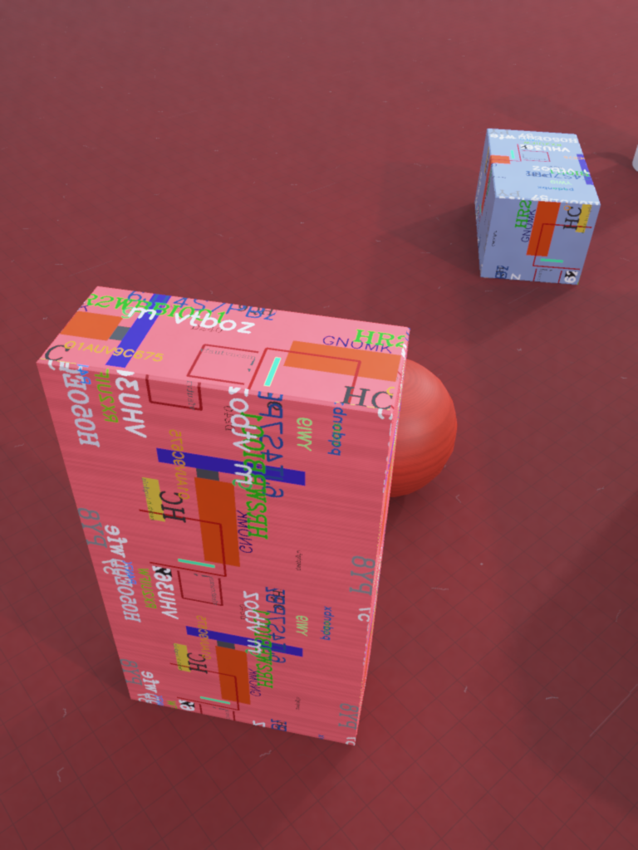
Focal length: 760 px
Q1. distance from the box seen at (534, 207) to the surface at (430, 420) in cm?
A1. 23.7 cm

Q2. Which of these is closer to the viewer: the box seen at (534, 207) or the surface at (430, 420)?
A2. the surface at (430, 420)

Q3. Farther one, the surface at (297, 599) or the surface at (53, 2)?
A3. the surface at (53, 2)

